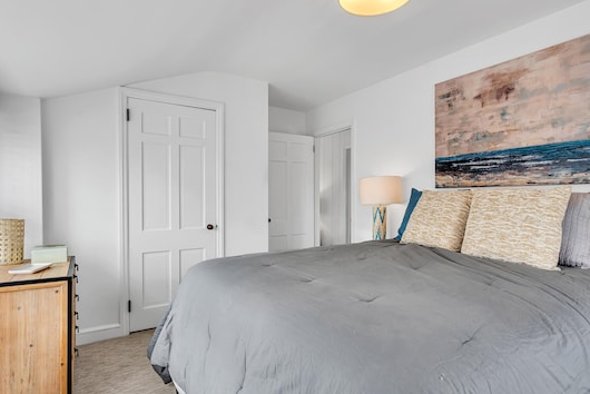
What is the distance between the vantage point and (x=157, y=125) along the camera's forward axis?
10.1 feet

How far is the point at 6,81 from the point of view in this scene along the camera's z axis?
7.05 feet

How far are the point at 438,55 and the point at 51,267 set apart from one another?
324 cm

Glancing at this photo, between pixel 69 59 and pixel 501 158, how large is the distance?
298 centimetres

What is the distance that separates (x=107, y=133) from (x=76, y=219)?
765 mm

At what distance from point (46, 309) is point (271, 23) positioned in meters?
2.19

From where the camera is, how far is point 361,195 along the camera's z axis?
3207 mm

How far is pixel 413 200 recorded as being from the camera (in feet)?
8.94

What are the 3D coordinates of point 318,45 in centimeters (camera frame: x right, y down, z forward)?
(19, -121, 266)

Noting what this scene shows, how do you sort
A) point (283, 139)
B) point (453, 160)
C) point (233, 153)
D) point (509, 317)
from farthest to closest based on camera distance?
1. point (283, 139)
2. point (233, 153)
3. point (453, 160)
4. point (509, 317)

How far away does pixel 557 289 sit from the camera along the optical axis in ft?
4.20

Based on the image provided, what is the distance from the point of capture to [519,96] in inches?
93.5

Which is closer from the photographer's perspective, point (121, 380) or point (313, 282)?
point (313, 282)

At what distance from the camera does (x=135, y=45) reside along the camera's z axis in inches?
83.8

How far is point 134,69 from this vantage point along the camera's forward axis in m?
2.57

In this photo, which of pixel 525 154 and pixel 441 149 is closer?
pixel 525 154

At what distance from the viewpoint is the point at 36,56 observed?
186 cm

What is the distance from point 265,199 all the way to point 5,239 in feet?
7.07

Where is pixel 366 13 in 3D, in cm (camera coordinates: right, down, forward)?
(36, -91, 165)

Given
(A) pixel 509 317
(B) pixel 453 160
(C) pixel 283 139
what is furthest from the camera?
(C) pixel 283 139

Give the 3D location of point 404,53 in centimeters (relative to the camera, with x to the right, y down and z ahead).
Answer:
(93, -121, 283)

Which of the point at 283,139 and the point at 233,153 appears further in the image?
the point at 283,139

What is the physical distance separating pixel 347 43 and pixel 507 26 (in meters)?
1.12
